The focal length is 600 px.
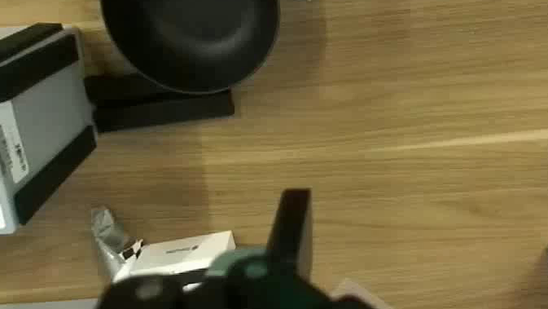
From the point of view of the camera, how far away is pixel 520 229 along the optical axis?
73.0 centimetres

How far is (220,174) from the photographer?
73.0 centimetres

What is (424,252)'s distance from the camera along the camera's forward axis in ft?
2.471

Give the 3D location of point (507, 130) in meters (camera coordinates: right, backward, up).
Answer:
(0.276, -0.677, 0.028)

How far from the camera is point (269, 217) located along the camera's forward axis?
75.0 centimetres

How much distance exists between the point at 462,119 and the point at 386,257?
20.7cm

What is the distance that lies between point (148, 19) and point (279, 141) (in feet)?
0.644

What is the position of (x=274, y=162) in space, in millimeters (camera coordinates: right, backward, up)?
(2, -718, -9)

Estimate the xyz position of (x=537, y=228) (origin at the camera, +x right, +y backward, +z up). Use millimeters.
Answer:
(335, -728, -96)

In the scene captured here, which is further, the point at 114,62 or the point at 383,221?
the point at 383,221

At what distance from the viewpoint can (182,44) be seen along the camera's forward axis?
25.49 inches

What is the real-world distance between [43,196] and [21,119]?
0.076m

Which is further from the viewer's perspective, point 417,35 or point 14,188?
point 417,35

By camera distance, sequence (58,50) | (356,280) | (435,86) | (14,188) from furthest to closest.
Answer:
1. (356,280)
2. (435,86)
3. (58,50)
4. (14,188)

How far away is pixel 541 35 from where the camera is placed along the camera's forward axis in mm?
627

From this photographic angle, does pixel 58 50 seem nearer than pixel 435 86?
Yes

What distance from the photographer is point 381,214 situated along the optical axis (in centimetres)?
73.6

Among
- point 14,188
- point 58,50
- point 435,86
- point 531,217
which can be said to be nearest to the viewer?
point 14,188

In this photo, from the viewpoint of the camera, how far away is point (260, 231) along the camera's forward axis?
75.8 cm

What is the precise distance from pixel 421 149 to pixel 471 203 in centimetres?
10.0

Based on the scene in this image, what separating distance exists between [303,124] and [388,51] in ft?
0.426

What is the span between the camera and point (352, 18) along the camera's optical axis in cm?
63.8

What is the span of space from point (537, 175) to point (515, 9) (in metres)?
0.210
